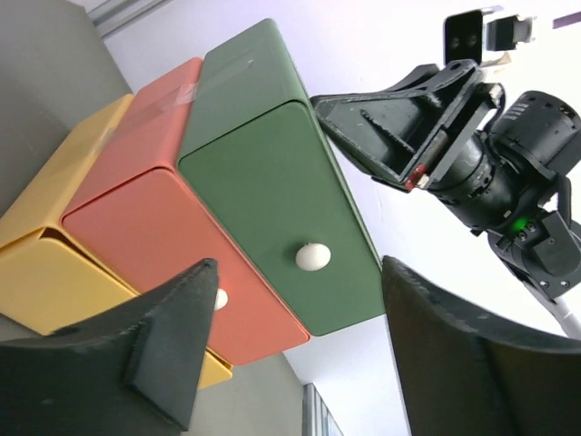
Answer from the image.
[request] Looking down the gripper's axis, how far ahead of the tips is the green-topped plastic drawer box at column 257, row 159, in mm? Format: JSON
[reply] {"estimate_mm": 56}
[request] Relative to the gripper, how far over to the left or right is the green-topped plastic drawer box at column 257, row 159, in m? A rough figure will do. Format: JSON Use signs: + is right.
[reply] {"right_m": -0.02}
